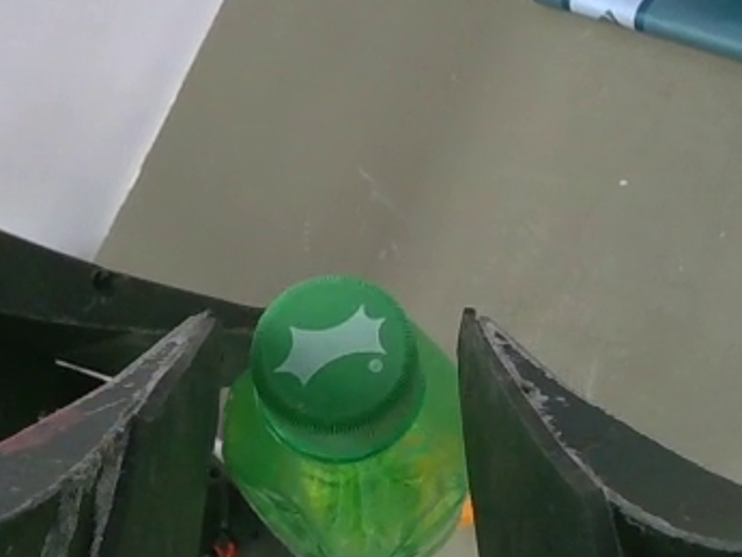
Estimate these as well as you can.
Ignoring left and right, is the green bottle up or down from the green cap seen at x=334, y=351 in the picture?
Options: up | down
down
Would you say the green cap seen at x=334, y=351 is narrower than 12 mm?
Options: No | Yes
No
